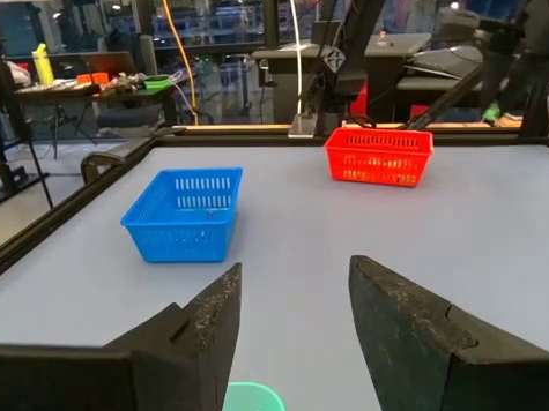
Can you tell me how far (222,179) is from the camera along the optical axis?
0.496 meters

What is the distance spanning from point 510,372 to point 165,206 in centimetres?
46.9

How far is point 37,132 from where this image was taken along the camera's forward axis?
3.245 metres

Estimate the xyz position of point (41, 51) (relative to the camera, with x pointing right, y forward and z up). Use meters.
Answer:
(-1.299, 1.998, 0.859)

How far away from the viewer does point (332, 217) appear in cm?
48.1

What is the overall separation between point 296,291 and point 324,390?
106 mm

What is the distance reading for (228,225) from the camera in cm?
38.2

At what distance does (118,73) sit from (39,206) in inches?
42.71

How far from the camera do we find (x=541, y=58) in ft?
1.236

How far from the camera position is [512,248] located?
0.409m

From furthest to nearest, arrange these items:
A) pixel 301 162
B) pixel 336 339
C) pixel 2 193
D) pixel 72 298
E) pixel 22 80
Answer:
1. pixel 2 193
2. pixel 22 80
3. pixel 301 162
4. pixel 72 298
5. pixel 336 339

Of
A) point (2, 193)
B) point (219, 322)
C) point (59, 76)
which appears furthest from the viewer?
point (2, 193)

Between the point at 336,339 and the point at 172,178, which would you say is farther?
the point at 172,178

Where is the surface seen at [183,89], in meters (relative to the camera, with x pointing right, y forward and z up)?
(-0.556, 2.241, 0.703)

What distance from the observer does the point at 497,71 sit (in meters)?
0.399

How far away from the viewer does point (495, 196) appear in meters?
0.518

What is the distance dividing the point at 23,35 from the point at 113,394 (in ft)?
12.051

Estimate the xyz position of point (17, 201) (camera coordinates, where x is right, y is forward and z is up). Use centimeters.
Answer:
(-180.1, 250.6, 2.9)

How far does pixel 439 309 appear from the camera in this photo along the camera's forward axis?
73 mm

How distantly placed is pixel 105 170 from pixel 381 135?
1.538 feet

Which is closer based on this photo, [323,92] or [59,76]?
[323,92]

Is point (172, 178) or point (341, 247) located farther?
point (172, 178)

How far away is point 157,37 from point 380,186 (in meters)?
2.908
